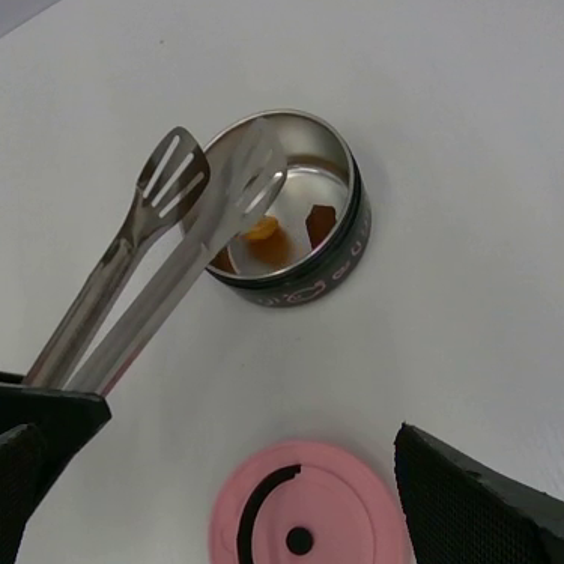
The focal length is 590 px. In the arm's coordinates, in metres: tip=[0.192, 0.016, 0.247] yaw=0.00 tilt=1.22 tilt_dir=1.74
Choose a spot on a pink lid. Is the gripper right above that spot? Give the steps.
Pink lid: at (312, 543)
Going straight down, the gripper lands at: (374, 493)
Error right in the picture ≈ -0.039 m
Error up in the picture ≈ -0.028 m
Picture right, in the arm's axes = (cos(yaw), sin(yaw)) = (cos(0.00), sin(0.00)) = (1.000, 0.000)
Picture up, in the arm's axes = (-sin(yaw), cos(yaw)) = (0.000, 1.000)
Move = error right × picture right + error up × picture up = -0.039 × (1.000, 0.000) + (-0.028) × (0.000, 1.000) = (-0.039, -0.028) m
Goal = tip + move = (0.192, 0.016) + (-0.039, -0.028) = (0.153, -0.012) m
Distance to move = √((-0.039)² + (-0.028)²) = 0.048 m
Lined up (within 0.02 m)? 0.048 ≥ 0.02, so no
